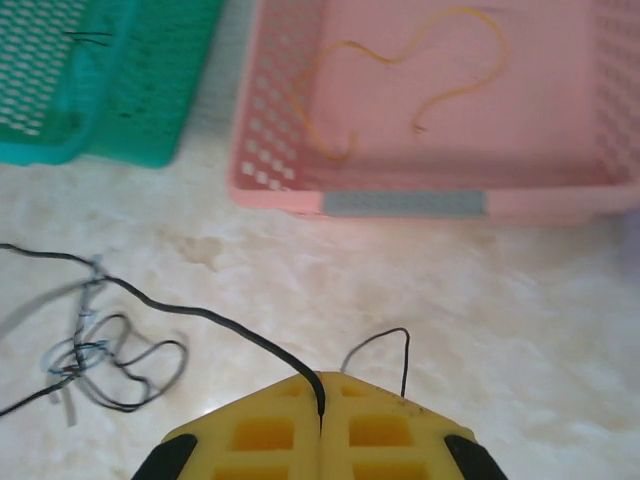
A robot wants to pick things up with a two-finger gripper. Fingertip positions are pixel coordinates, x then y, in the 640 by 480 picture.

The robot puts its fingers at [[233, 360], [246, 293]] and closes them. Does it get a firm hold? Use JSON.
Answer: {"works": true}

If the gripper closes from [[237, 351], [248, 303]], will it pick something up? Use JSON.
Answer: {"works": true}

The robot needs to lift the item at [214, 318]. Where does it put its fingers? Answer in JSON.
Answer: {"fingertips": [[241, 350], [245, 307]]}

